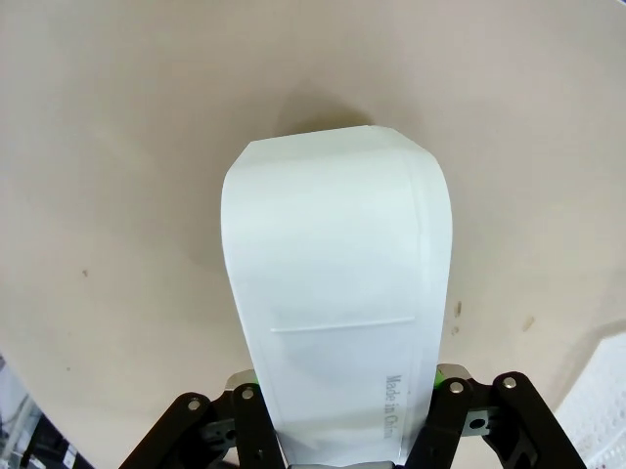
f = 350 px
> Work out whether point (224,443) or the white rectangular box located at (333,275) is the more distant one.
Point (224,443)
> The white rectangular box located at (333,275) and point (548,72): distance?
Around 12.8 centimeters
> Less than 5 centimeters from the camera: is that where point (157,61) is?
No
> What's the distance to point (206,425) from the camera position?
Around 9.3 centimeters
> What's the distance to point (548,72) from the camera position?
Around 11.2 centimeters
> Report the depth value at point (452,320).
Around 18.0 centimeters
